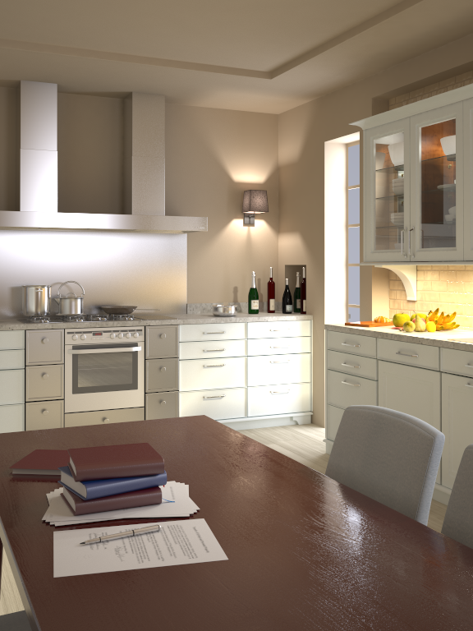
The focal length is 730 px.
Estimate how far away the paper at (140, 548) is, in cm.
130.8
